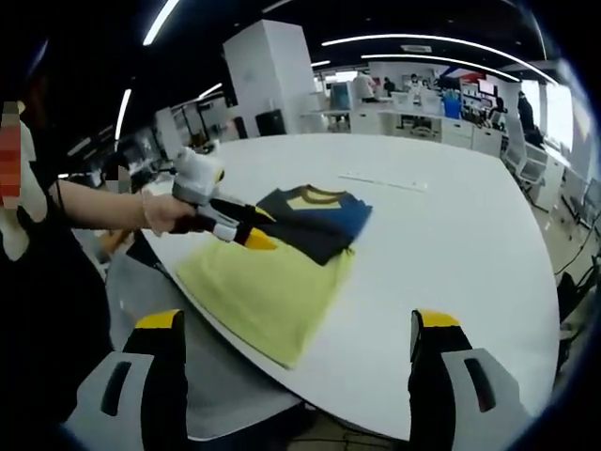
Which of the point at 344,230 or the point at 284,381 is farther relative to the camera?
the point at 344,230

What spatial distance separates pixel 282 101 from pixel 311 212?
2.760 meters

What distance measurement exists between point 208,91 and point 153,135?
2.100 m

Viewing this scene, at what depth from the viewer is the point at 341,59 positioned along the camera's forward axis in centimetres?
444.4

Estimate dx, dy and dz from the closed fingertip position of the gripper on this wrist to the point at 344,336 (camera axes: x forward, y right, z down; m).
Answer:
(0.122, 0.057, 0.104)

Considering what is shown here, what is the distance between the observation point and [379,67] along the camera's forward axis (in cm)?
440.1

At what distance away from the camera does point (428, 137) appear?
121.52 inches

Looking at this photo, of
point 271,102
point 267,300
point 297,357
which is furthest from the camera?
point 271,102

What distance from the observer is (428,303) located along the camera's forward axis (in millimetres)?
249

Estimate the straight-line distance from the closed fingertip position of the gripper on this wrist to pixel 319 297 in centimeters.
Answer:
19.8

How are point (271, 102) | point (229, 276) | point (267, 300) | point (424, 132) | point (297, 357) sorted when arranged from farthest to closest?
point (424, 132), point (271, 102), point (229, 276), point (267, 300), point (297, 357)

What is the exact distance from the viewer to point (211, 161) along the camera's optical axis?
25.7 cm

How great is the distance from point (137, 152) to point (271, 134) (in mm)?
4555

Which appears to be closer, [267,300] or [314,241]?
[267,300]

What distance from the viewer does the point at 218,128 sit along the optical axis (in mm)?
5070

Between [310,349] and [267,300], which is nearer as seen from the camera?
[310,349]

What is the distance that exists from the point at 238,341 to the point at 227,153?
1382 millimetres

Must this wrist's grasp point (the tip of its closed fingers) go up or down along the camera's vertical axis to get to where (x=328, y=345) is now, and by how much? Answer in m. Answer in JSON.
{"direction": "down", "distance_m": 0.114}

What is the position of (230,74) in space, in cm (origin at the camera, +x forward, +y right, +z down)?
(264.0, -117.5, -270.1)

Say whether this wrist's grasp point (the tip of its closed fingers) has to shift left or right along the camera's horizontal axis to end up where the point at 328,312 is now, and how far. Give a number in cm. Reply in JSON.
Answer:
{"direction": "right", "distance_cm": 3.8}

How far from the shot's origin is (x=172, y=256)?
0.487m

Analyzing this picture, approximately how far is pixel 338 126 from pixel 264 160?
350.7cm

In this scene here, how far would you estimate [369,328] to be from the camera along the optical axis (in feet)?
0.821

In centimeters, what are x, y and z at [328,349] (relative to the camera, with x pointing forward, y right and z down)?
(23.9, 4.4, 17.4)

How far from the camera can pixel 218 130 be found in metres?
5.112

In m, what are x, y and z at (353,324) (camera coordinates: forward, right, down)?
(0.262, 0.085, 0.146)

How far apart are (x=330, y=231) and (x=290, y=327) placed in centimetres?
22.2
